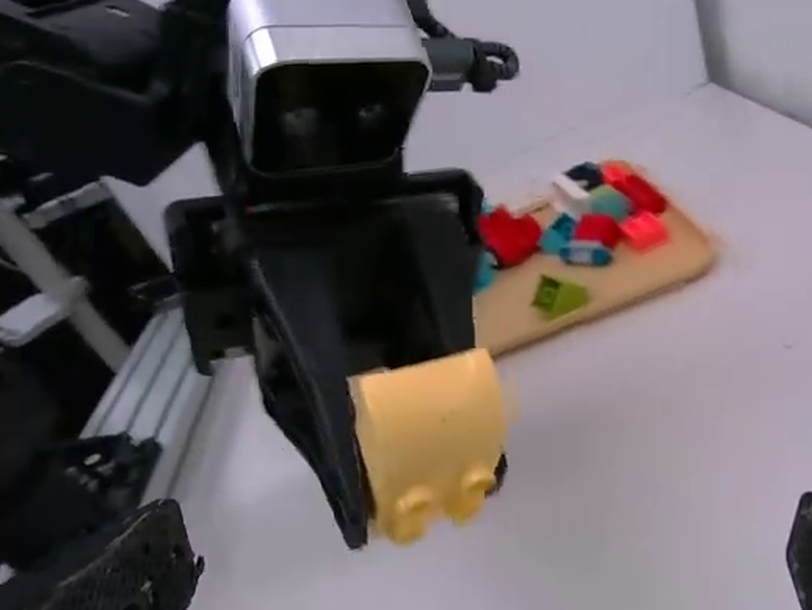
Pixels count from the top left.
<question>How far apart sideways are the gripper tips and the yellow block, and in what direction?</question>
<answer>0.013 m left.</answer>
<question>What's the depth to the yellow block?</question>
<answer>0.137 m.</answer>
